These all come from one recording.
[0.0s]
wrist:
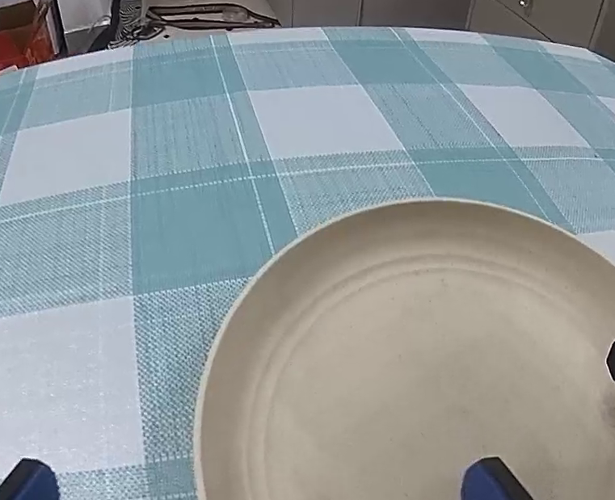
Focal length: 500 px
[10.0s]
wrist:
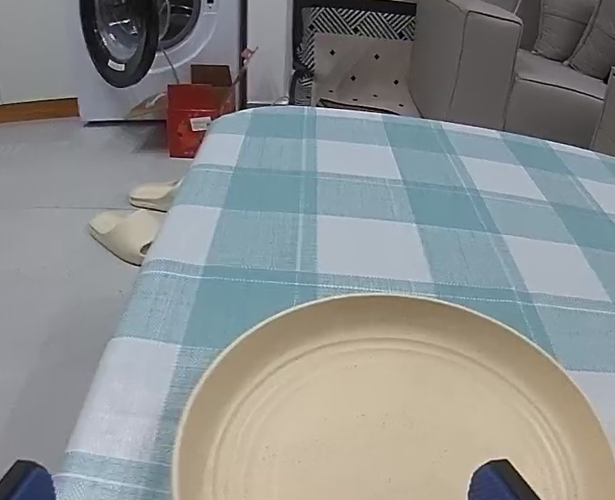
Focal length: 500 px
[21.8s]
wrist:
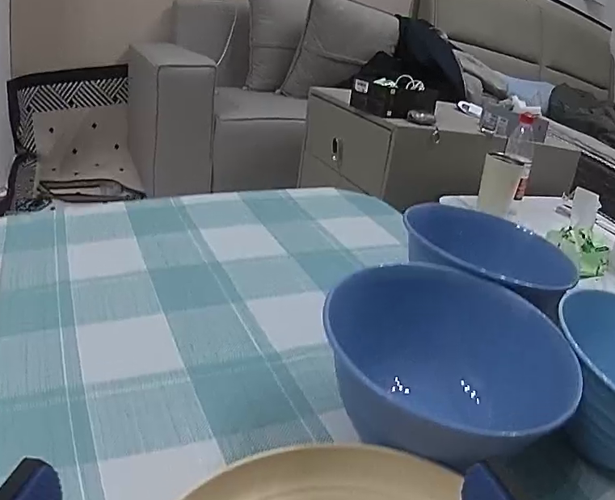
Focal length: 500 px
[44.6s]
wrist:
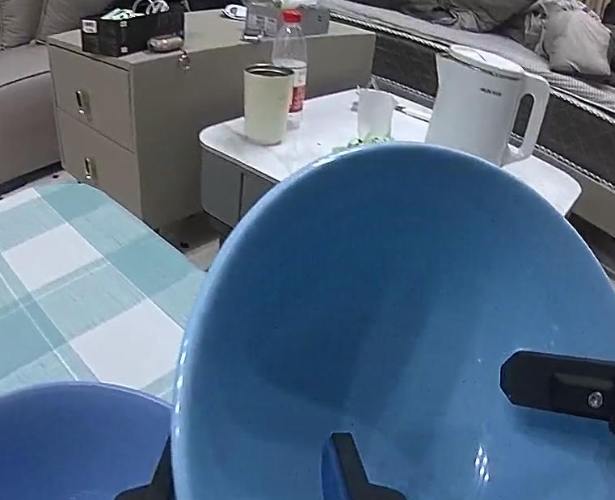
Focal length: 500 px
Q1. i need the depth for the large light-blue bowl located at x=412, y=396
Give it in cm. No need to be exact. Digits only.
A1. 18

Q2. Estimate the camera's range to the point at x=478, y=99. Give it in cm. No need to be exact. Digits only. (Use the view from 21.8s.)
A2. 179

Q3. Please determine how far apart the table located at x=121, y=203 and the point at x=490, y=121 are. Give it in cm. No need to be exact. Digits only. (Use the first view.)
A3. 23

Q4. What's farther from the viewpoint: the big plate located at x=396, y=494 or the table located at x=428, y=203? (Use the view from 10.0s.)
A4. table

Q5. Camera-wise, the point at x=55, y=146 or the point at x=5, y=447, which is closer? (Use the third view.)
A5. point at x=5, y=447

